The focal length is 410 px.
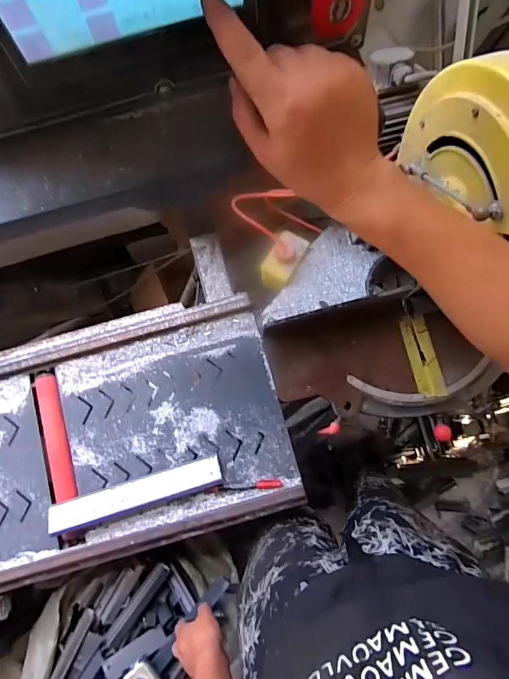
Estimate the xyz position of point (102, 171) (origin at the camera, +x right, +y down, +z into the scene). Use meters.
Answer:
(-0.121, -0.135, 0.327)

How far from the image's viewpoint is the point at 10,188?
32.9cm

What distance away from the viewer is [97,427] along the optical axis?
2.553 ft

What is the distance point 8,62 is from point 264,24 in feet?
0.587

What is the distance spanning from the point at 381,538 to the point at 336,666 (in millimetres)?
318

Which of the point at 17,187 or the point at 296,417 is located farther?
the point at 296,417

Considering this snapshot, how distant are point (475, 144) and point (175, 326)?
0.562 m

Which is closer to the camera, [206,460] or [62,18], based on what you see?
[62,18]

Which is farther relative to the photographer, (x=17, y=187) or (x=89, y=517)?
(x=89, y=517)

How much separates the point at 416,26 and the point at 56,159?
2.893ft

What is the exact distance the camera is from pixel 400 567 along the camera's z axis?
47.4cm

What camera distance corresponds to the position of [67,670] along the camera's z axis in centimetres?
76.4

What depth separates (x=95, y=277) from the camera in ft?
4.836

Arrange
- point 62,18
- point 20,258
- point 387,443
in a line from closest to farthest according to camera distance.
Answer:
point 62,18, point 20,258, point 387,443

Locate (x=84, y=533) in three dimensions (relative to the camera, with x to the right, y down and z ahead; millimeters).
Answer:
(-308, 353, 743)

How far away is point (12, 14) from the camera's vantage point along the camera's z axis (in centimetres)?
25.4

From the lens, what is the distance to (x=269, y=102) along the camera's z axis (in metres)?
0.263

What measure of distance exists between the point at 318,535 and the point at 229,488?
17.6cm

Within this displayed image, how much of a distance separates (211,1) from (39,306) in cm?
142.8

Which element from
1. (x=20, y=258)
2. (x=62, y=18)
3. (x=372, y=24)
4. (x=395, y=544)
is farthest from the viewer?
(x=20, y=258)

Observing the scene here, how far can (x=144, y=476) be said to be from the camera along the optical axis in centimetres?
75.5

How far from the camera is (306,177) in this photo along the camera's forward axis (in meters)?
0.295

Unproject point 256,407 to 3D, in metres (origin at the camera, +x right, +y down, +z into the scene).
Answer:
(0.003, 0.129, 0.772)
